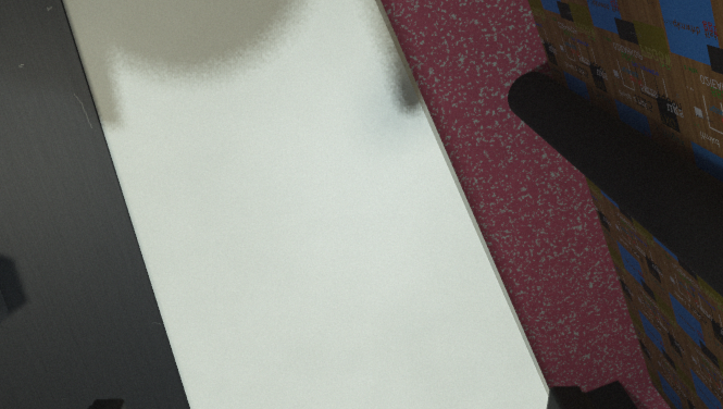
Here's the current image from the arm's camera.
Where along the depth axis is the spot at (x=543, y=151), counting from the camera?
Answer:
It's roughly 120.3 cm from the lens.
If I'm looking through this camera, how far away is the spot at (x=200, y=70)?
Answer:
That's 22.5 cm.
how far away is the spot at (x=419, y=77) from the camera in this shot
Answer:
It's roughly 111.7 cm from the lens.
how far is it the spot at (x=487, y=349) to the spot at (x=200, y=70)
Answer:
Just about 18.8 cm.
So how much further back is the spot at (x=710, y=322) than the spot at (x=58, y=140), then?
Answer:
Roughly 69.2 cm farther from the camera.
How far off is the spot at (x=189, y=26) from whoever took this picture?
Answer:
Close to 21.8 cm.
